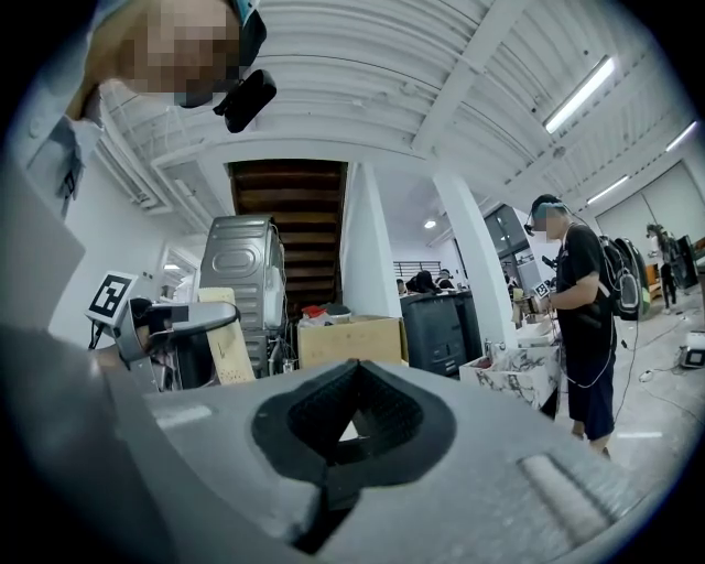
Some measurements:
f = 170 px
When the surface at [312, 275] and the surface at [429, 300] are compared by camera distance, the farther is the surface at [312, 275].
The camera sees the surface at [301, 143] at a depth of 1.25 m.
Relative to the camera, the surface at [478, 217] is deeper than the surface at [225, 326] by 1.18 m.
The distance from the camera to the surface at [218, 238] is 1.01 m.
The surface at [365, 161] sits 1.52 m from the camera.
